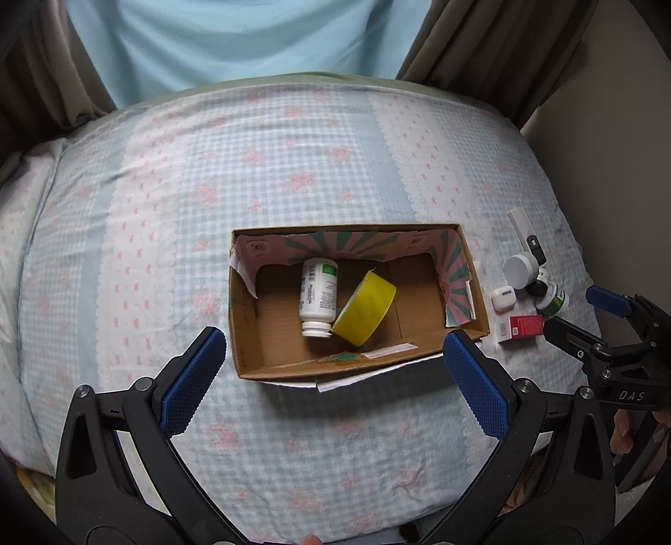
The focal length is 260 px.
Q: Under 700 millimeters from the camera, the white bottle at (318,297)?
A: Yep
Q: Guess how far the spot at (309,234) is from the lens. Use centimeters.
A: 31.7 centimeters
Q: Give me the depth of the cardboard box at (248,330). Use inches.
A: 11.6 inches
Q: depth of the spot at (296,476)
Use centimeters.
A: 26.8 centimeters
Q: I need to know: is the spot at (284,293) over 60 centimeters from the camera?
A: Nope
